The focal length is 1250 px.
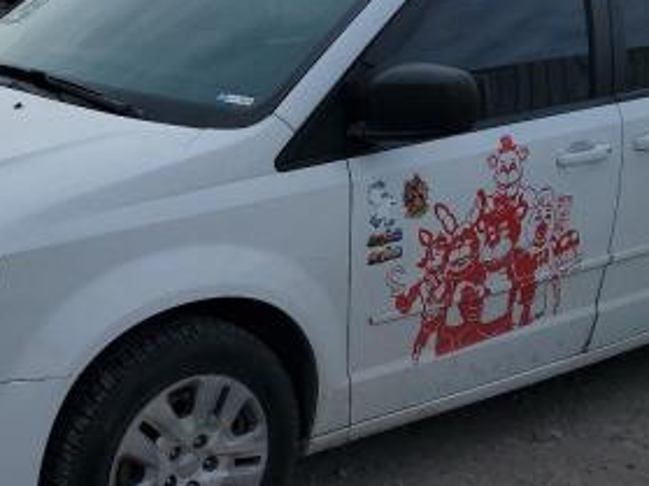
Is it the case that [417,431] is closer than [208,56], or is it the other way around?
[208,56]

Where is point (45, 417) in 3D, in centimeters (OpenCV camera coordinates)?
(-66, 41, 292)

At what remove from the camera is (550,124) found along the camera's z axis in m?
3.94

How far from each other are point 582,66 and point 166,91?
1.41 meters

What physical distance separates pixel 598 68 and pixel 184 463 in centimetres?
192

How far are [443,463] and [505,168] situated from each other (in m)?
1.07

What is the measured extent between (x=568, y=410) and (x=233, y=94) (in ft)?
6.61

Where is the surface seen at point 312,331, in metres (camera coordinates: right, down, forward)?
(-0.03, 0.24, 3.41)

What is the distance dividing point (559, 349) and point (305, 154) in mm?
1349

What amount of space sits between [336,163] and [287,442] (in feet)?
2.57

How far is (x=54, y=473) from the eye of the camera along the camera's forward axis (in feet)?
9.88

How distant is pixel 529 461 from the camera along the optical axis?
4250 millimetres

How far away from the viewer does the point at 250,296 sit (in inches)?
127

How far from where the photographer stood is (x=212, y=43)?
3667 mm

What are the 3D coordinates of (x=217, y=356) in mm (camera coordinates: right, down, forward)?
(-275, 292, 3177)

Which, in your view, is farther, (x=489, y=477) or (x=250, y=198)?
(x=489, y=477)

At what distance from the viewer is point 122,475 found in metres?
3.13

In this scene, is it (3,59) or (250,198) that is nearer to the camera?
(250,198)

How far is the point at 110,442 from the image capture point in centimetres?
303

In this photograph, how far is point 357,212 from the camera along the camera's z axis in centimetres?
343

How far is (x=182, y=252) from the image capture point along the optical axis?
3087mm
